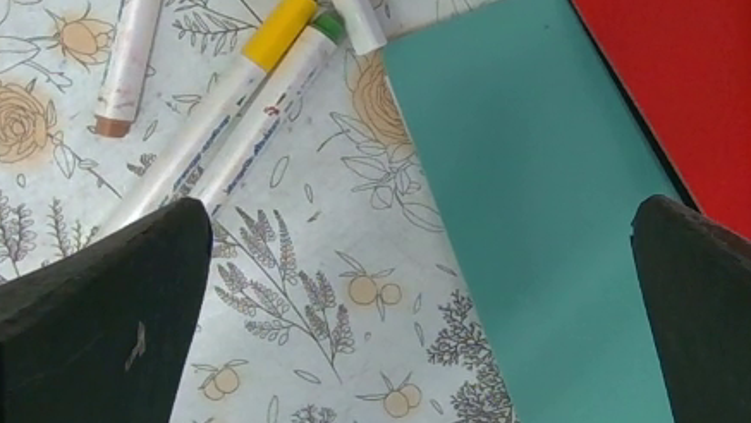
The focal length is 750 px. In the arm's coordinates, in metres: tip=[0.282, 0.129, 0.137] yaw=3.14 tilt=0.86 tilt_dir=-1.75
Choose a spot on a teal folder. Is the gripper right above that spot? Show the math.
Teal folder: pixel (542, 165)
Where the gripper would land: (355, 161)
Offset right in the image ≈ 0.073 m
Offset up in the image ≈ -0.003 m
Image right, in the arm's axes = (cos(yaw), sin(yaw)) = (cos(3.14), sin(3.14)) = (-1.000, 0.002)
Image up, in the arm's axes = (-sin(yaw), cos(yaw)) = (-0.002, -1.000)
Move = offset right * image right + offset up * image up = 0.073 * (-1.000, 0.002) + (-0.003) * (-0.002, -1.000) = (-0.073, 0.003) m
New position = tip + move = (0.282, 0.129) + (-0.073, 0.003) = (0.209, 0.132) m
Length of the move = sqrt((-0.073)^2 + 0.003^2) = 0.073 m
Lined up (within 0.02 m)? 0.073 >= 0.02, so no
